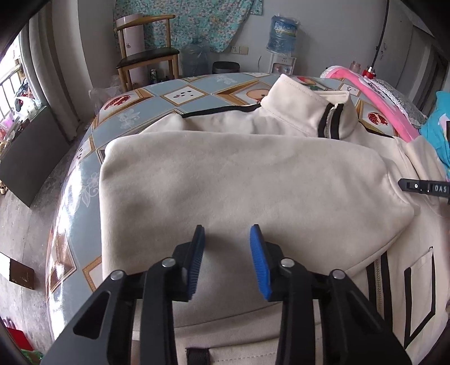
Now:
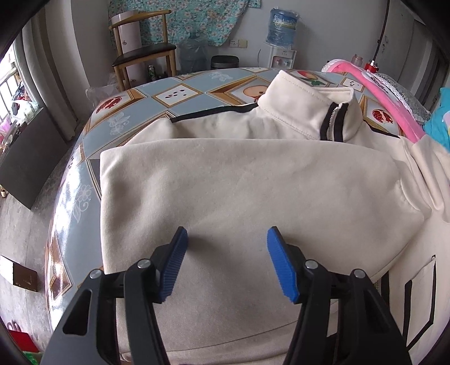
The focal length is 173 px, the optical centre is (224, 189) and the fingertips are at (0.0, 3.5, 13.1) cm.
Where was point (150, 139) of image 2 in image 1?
[163, 130]
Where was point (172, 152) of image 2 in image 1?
[183, 142]
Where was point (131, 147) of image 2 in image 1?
[145, 136]
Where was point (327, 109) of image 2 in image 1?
[324, 109]
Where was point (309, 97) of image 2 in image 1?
[308, 97]
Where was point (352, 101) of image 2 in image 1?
[347, 102]
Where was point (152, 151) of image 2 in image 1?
[164, 140]
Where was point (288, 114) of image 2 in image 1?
[289, 114]
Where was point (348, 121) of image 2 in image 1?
[343, 120]
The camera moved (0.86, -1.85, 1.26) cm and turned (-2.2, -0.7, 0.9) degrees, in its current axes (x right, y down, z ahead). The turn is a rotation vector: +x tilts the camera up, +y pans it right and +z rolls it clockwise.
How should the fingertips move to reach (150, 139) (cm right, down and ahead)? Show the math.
In image 1: (163, 130)
Lens distortion: small
With the camera's turn undone = (163, 130) rotated by (2.2, 0.7, -0.9) degrees = (164, 124)
Parallax in y = 124 - 139 = -15 px
Pixels from centre = 124 - 189 = -65 px
Depth = (focal length * move down - pixels from centre * move ahead) / parallax = (173 * (-1.85) - (-65) * 1.26) / (-15) = (-320.05 - (-81.9)) / (-15) = -238.15 / (-15) = 15.9 cm
Right of the camera: about -7.5 cm
Down from the camera: about -5.0 cm
Offset = (right, down, depth) - fingertips = (-7.5, -5.0, 15.9) - (0.0, 3.5, 13.1) = (-7.5, -8.5, 2.8) cm
If I closed now, would that point be between the fingertips? no
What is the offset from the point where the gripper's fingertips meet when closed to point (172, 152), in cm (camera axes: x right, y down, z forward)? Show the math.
In image 1: (183, 142)
Lens distortion: small
With the camera's turn undone = (183, 142) rotated by (2.2, 0.7, -0.9) degrees = (184, 136)
Parallax in y = 136 - 152 = -16 px
Pixels from centre = 136 - 189 = -53 px
Depth = (focal length * move down - pixels from centre * move ahead) / parallax = (173 * (-1.85) - (-53) * 1.26) / (-16) = (-320.05 - (-66.78)) / (-16) = -253.27 / (-16) = 15.8 cm
Right of the camera: about -5.0 cm
Down from the camera: about -3.6 cm
Offset = (right, down, depth) - fingertips = (-5.0, -3.6, 15.8) - (0.0, 3.5, 13.1) = (-5.0, -7.1, 2.7) cm
If I closed now, would that point be between the fingertips? no
